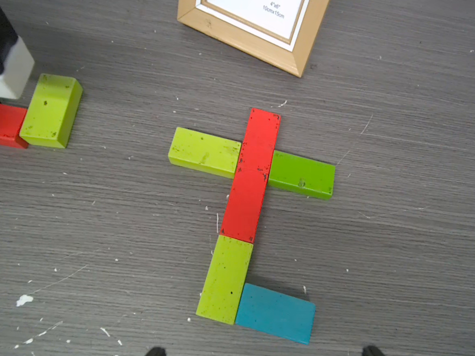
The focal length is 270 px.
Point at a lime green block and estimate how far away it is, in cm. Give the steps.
Location: (51, 114)
Edge pixels: (41, 145), (61, 76)
Apparent size = sqrt((61 - 41)^2 + (145 - 76)^2) = 72 px
Physical size ≈ 6.2 cm
Depth = focal length * physical size / apparent size = 270 * 6.2 / 72 = 23.2 cm
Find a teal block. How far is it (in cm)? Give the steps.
Location: (271, 312)
Edge pixels: (239, 303), (312, 324)
Apparent size = sqrt((312 - 239)^2 + (324 - 303)^2) = 76 px
Physical size ≈ 5.8 cm
Depth = focal length * physical size / apparent size = 270 * 5.8 / 76 = 20.6 cm
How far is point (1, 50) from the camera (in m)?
0.15
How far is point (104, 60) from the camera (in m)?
0.27
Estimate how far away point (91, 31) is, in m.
0.28
